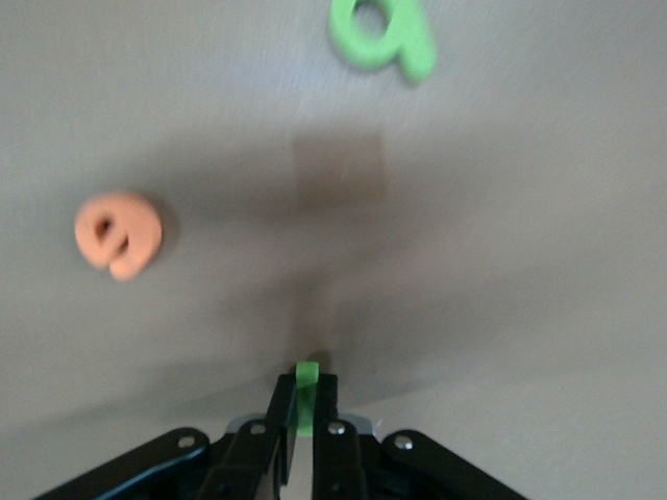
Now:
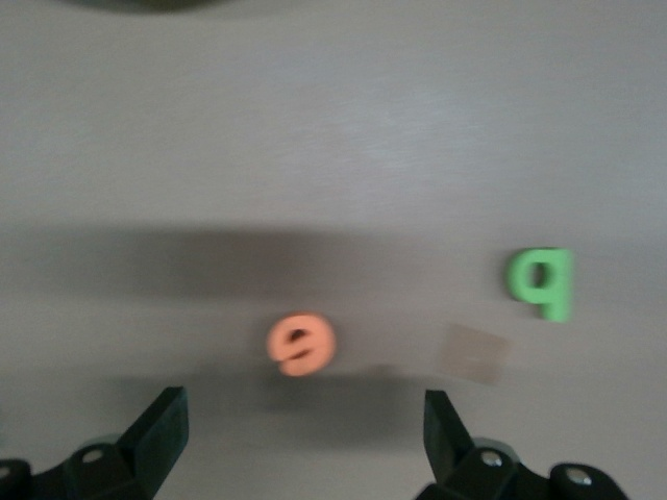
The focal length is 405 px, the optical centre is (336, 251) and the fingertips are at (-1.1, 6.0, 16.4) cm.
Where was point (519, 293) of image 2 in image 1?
[357, 56]
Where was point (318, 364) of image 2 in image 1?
[146, 251]
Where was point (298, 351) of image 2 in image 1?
[117, 242]
